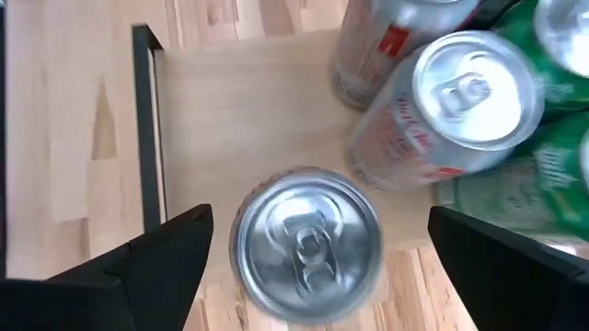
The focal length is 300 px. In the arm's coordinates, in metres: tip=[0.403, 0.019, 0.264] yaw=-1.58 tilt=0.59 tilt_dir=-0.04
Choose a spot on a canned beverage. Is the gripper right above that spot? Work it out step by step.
Canned beverage: at (456, 107)
Where the gripper would land: (325, 217)
Gap right in the picture ≈ 0.057 m
Gap up in the picture ≈ 0.047 m
Picture right, in the arm's axes = (cos(yaw), sin(yaw)) = (cos(-1.58), sin(-1.58)) = (-0.009, -1.000)
Picture up, in the arm's axes = (-sin(yaw), cos(yaw)) = (1.000, -0.009)
Move = gap right × picture right + gap up × picture up = 0.057 × (-0.009, -1.000) + 0.047 × (1.000, -0.009) = (0.046, -0.057) m
Target = tip + move = (0.403, 0.019) + (0.046, -0.057) = (0.449, -0.038) m
Distance to move = √(0.046² + (-0.057)²) = 0.073 m
Lined up (within 0.02 m)? 0.073 ≥ 0.02, so no
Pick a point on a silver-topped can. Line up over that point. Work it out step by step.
Silver-topped can: at (387, 27)
Where the gripper would land: (325, 217)
Gap right in the picture ≈ 0.034 m
Gap up in the picture ≈ 0.095 m
Picture right, in the arm's axes = (cos(yaw), sin(yaw)) = (cos(-1.58), sin(-1.58)) = (-0.009, -1.000)
Picture up, in the arm's axes = (-sin(yaw), cos(yaw)) = (1.000, -0.009)
Move = gap right × picture right + gap up × picture up = 0.034 × (-0.009, -1.000) + 0.095 × (1.000, -0.009) = (0.095, -0.035) m
Target = tip + move = (0.403, 0.019) + (0.095, -0.035) = (0.498, -0.016) m
Distance to move = √(0.095² + (-0.035)²) = 0.101 m
Lined up before moving (within 0.02 m)? 0.101 ≥ 0.02, so no
